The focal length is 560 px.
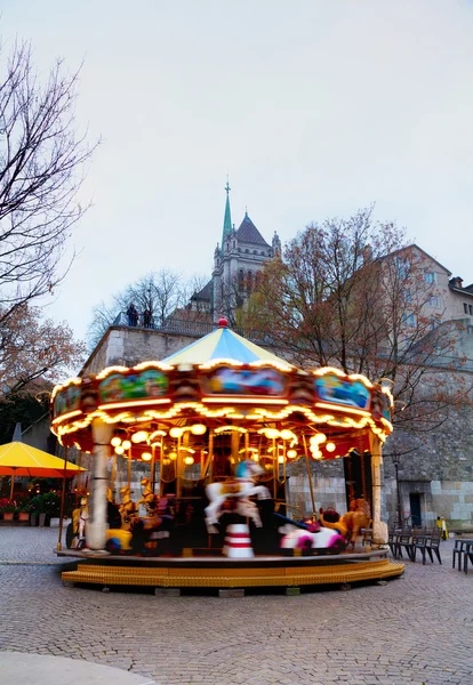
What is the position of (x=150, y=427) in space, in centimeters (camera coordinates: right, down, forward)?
(-213, 210, 1377)

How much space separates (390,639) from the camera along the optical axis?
5848mm

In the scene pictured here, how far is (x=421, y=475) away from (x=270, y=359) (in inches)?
724

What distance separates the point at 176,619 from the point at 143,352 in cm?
1858

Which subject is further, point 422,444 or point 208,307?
point 208,307

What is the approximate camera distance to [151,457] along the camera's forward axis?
1684cm

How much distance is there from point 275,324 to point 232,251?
5605 centimetres

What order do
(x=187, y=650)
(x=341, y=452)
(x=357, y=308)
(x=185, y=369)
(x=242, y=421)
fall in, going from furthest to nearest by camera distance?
(x=357, y=308) → (x=341, y=452) → (x=242, y=421) → (x=185, y=369) → (x=187, y=650)

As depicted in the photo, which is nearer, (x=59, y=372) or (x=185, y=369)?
(x=185, y=369)

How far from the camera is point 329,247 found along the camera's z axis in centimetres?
1966

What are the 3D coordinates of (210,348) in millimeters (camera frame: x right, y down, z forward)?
(-554, 135, 12023)

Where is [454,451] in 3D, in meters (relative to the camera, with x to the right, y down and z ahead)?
(11.17, 5.60, 28.64)

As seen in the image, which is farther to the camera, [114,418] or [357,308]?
[357,308]

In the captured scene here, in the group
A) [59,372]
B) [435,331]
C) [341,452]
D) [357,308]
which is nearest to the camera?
[341,452]

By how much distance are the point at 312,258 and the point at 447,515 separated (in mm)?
15472

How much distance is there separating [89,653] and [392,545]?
11427mm

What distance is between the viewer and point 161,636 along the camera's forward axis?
6.00 meters

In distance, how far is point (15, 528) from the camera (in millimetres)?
22578

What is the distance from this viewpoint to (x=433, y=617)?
7.10m

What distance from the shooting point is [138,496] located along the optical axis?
866 inches

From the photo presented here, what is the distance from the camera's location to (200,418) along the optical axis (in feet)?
40.2

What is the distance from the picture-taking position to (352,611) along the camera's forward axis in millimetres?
7480

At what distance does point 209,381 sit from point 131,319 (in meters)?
16.8
